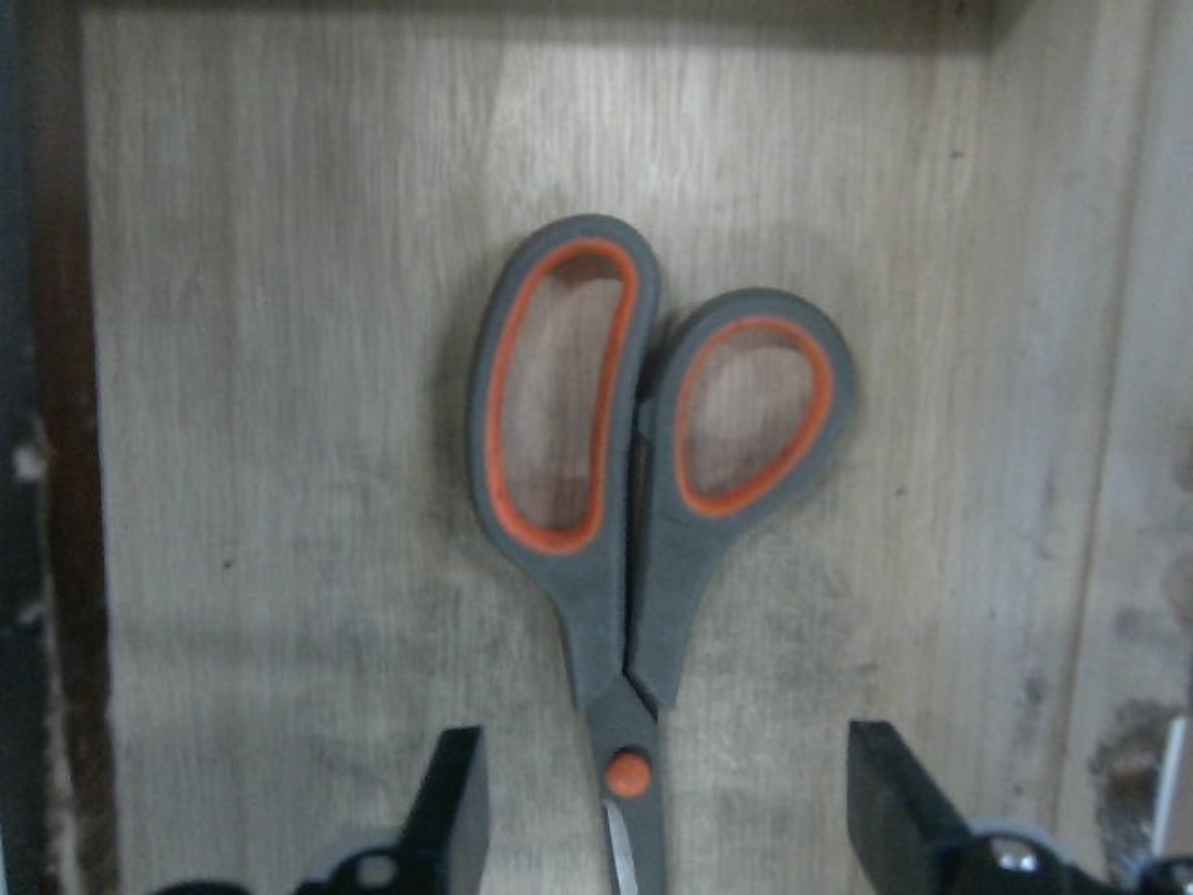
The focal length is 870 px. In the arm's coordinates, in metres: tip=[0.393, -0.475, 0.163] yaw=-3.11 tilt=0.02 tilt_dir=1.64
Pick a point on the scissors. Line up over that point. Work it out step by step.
Scissors: pixel (627, 610)
Spot straight below the gripper: (655, 695)
Offset right in the picture: about -0.005 m
Offset up in the picture: about 0.020 m
Picture right, in the arm's axes = (cos(yaw), sin(yaw)) = (cos(-3.11), sin(-3.11)) = (-1.000, -0.032)
Picture up, in the arm's axes = (-sin(yaw), cos(yaw)) = (0.032, -1.000)
Move = offset right * picture right + offset up * picture up = -0.005 * (-1.000, -0.032) + 0.020 * (0.032, -1.000) = (0.006, -0.020) m
Target = tip + move = (0.393, -0.475) + (0.006, -0.020) = (0.399, -0.495) m
Length of the move = sqrt(0.006^2 + (-0.020)^2) = 0.021 m
Lined up already (within 0.02 m)? 0.021 >= 0.02, so no
